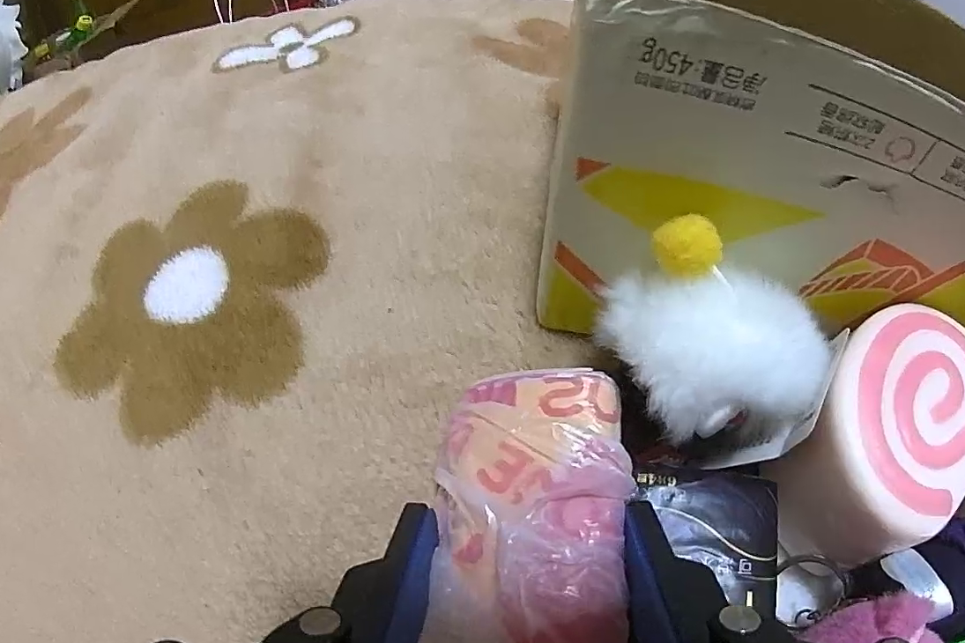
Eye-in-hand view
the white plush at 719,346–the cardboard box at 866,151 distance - 0.058 meters
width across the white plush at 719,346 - 0.036 meters
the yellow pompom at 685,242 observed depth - 0.118 meters
